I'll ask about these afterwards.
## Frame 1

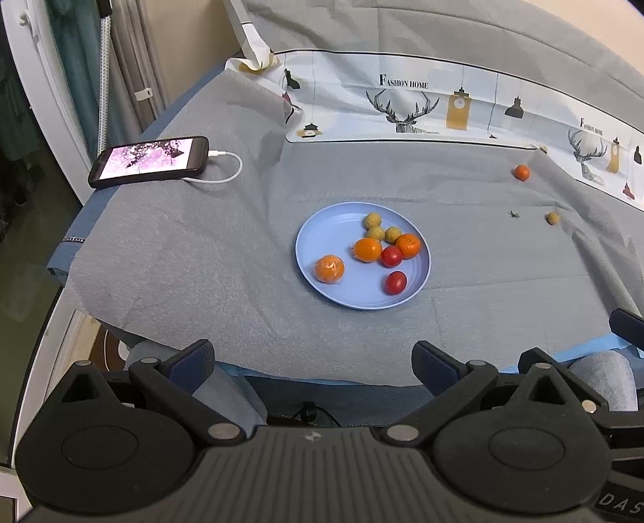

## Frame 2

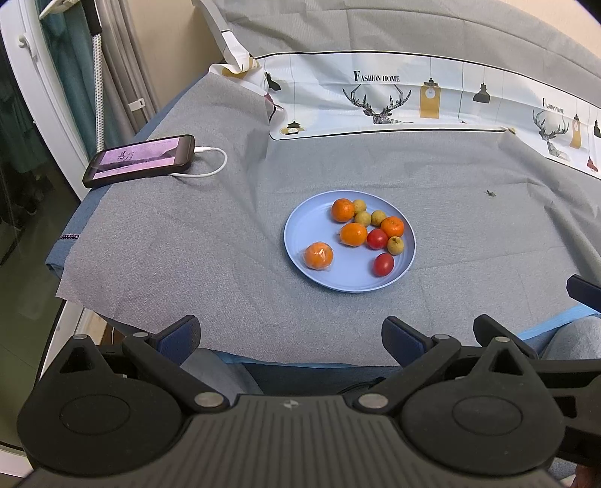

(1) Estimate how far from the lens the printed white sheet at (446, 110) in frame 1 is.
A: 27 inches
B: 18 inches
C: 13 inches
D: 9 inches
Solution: A
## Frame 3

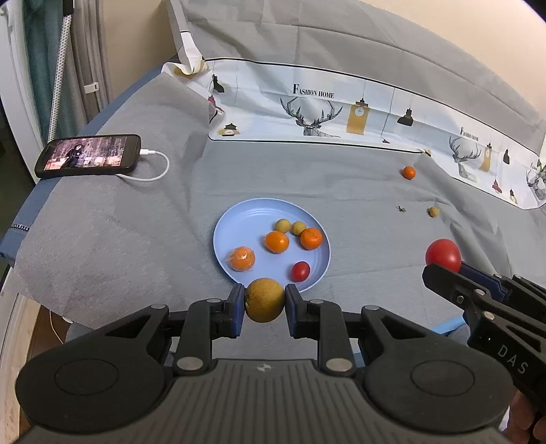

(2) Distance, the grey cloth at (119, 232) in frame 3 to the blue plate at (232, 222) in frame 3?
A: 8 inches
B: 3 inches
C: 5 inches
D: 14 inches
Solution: A
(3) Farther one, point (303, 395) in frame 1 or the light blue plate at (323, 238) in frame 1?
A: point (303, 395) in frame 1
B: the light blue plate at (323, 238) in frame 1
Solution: B
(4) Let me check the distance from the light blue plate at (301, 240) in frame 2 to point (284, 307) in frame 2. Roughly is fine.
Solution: 5 inches
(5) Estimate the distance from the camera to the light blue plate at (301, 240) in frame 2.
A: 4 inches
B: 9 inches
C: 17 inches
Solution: C
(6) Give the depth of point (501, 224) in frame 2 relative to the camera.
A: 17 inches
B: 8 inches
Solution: A
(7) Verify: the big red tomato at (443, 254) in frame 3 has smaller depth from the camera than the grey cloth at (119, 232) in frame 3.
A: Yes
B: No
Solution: A
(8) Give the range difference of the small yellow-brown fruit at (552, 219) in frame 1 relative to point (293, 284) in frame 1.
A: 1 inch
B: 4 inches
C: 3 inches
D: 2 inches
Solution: B
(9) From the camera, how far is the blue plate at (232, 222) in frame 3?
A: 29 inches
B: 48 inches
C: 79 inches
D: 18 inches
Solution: D
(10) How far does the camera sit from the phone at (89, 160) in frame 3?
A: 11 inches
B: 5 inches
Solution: A
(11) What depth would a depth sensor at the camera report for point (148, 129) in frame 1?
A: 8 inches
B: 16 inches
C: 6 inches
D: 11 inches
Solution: B
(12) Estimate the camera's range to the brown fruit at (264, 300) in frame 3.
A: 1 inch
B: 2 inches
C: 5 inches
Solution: C
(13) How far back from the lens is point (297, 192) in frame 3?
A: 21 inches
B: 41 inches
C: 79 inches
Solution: A
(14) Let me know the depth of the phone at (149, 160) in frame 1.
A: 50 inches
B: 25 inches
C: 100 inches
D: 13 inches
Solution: D
